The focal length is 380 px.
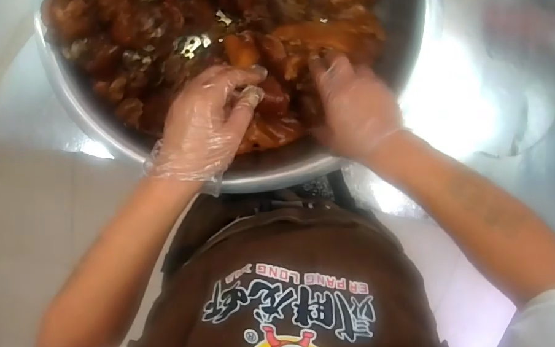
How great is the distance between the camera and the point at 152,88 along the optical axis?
52.5 cm

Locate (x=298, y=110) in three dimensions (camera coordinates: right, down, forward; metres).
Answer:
(0.032, -0.096, 0.562)

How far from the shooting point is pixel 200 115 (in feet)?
1.22

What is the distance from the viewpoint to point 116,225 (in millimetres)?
352

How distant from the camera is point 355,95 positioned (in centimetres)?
43.6

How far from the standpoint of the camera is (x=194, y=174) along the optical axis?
37.3 centimetres

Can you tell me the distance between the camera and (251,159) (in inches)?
23.43

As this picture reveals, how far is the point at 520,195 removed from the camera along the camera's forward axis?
2.256ft

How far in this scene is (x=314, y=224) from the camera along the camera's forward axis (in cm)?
36.4

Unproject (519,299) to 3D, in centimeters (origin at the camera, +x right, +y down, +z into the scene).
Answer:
(25.3, 11.9, 31.2)

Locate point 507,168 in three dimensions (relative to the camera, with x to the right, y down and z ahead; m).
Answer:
(0.485, -0.025, 0.687)

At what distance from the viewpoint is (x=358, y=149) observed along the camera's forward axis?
417 mm
